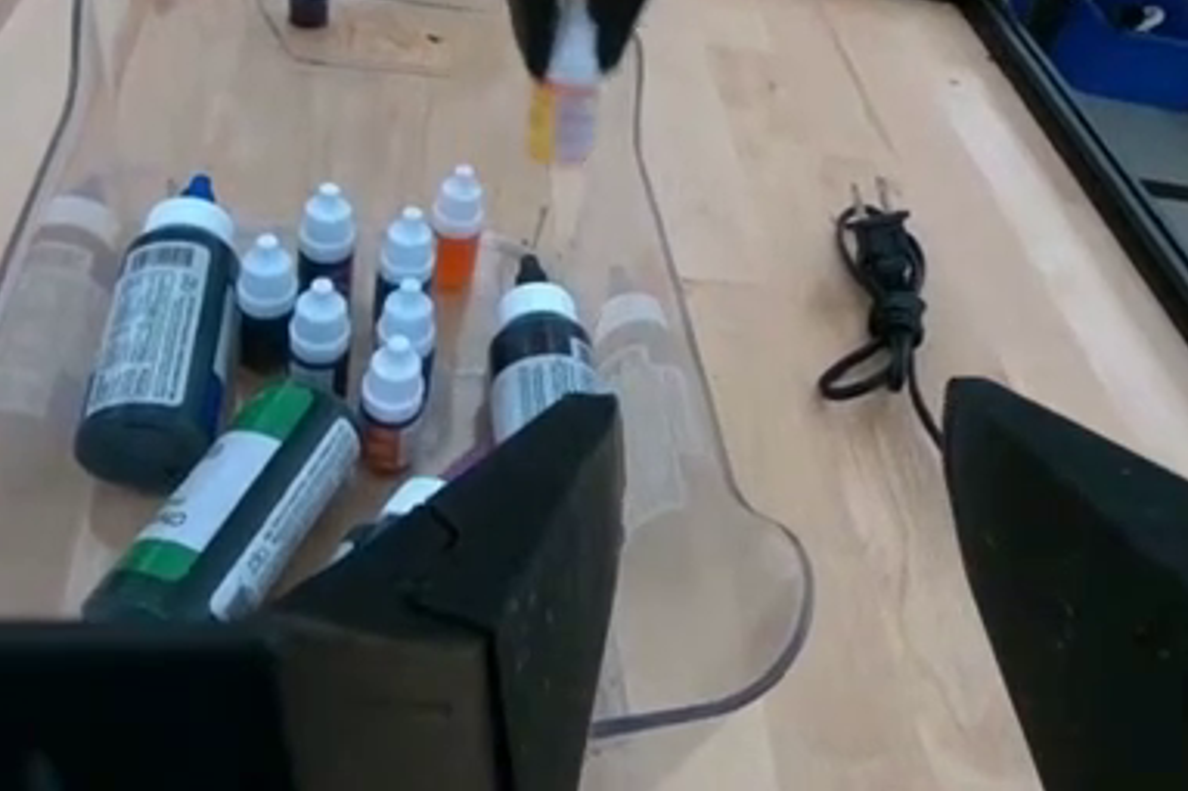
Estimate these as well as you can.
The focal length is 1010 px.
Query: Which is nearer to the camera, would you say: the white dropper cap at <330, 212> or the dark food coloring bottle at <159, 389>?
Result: The dark food coloring bottle
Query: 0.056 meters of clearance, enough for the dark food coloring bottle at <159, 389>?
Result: Yes
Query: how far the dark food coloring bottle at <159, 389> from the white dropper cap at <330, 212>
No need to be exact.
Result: Around 3 inches
